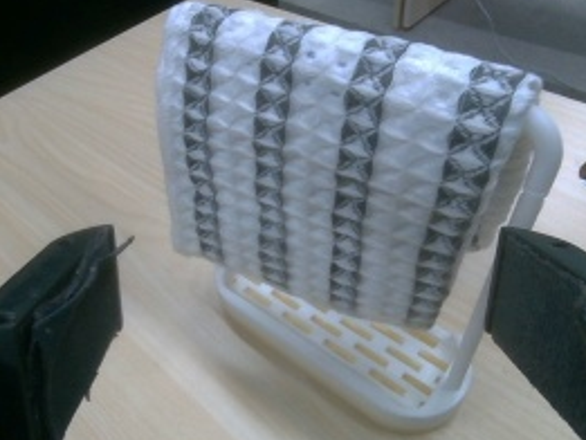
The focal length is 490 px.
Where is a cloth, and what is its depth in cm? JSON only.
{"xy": [340, 131], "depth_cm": 16.6}
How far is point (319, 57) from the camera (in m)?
0.163
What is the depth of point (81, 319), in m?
0.077
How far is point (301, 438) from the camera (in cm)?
26.6
